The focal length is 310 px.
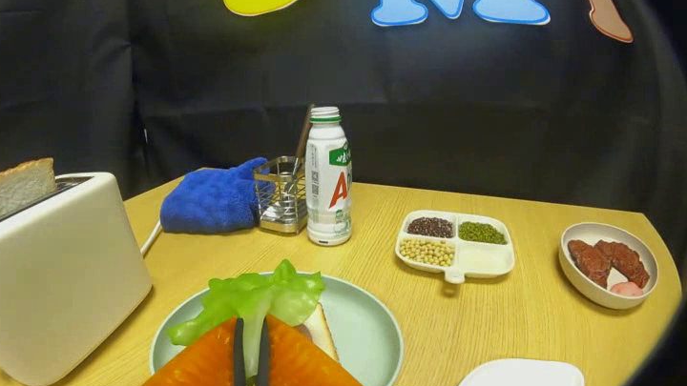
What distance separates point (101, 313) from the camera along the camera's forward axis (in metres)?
0.206

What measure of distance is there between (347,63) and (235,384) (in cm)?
64.0

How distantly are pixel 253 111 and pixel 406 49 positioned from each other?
407mm

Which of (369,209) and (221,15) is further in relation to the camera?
(221,15)

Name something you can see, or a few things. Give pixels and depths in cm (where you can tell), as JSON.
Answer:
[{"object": "bowl", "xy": [608, 263]}, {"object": "blue cloth", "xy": [212, 202], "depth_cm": 45.2}, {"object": "white toaster", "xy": [34, 275], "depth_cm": 13.7}, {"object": "pale green plate", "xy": [369, 327], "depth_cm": 26.3}, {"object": "bottle", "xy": [327, 177], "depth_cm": 39.9}, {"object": "tabletop", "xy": [492, 310], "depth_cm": 29.3}]

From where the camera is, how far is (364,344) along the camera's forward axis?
245 millimetres

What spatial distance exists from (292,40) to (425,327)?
2.171ft

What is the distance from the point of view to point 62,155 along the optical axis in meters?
0.653

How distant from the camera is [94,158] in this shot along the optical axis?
2.521 feet

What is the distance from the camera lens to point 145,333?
0.236 metres

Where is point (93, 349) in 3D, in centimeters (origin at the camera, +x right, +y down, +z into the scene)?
(-22.0, 17.5, 18.5)

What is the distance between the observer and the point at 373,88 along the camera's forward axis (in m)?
0.595

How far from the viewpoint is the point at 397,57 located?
21.74 inches

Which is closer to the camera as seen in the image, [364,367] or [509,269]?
[364,367]

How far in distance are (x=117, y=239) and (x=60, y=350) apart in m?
0.140

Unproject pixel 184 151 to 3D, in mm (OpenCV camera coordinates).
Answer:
(-482, -154, 865)

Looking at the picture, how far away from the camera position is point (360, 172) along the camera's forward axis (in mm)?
677
